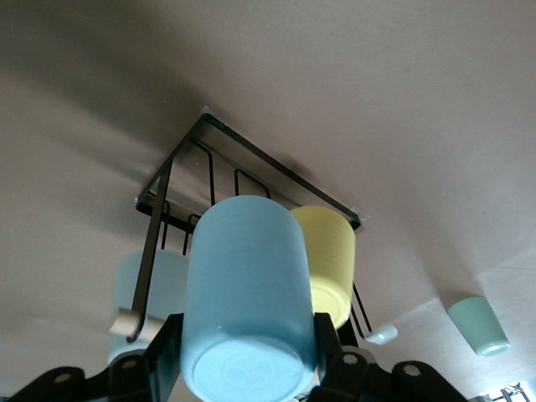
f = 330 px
Compared with 3cm, is the mint-green cup at [471, 314] narrower? Answer yes or no.

No.

Which horizontal direction in the frame leads the mint-green cup at [471, 314] to the light blue cup at [248, 347]?

left

The light blue cup at [248, 347] is the target. Does the mint-green cup at [471, 314] need to go farther from the camera or closer to it to reach it? Answer with one word.

closer

